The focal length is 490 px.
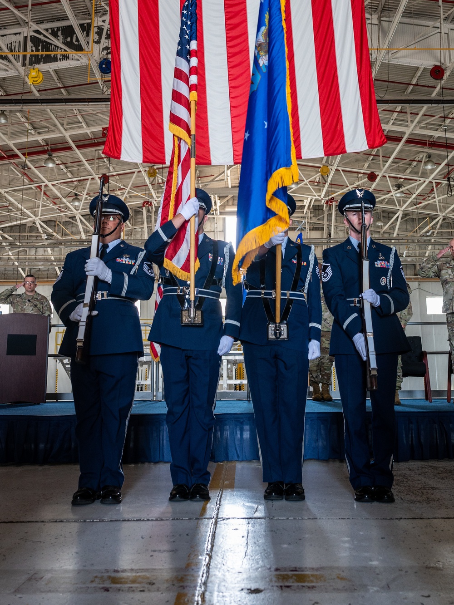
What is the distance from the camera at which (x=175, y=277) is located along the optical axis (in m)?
2.80

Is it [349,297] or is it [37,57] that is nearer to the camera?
[349,297]

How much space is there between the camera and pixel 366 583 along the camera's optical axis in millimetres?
1547

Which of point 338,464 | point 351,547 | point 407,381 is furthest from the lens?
point 407,381

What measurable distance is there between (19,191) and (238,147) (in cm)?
1378

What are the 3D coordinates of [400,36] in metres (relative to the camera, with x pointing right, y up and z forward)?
(3.10, 4.75, 8.75)

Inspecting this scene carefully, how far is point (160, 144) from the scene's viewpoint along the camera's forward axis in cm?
425

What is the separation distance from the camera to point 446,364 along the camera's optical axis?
19.6 m

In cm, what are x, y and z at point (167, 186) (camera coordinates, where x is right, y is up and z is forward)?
(-35, 70, 293)

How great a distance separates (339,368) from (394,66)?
32.0 ft

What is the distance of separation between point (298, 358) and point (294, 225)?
54.9 ft

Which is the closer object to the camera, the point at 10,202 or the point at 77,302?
the point at 77,302

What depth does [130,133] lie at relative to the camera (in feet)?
13.9

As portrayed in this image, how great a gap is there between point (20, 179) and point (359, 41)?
13.4 m

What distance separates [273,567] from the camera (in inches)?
66.6

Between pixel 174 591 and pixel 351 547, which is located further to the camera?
pixel 351 547

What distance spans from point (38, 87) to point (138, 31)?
7.90 meters

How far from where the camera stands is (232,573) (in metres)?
1.64

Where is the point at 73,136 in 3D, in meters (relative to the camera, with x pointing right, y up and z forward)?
(-4.21, 4.56, 13.47)

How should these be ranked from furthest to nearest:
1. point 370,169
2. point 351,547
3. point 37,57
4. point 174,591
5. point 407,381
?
point 407,381 > point 370,169 > point 37,57 > point 351,547 > point 174,591

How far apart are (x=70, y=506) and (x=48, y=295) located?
19.7 m

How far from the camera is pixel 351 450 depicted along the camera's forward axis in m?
2.68

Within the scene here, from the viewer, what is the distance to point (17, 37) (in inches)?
351
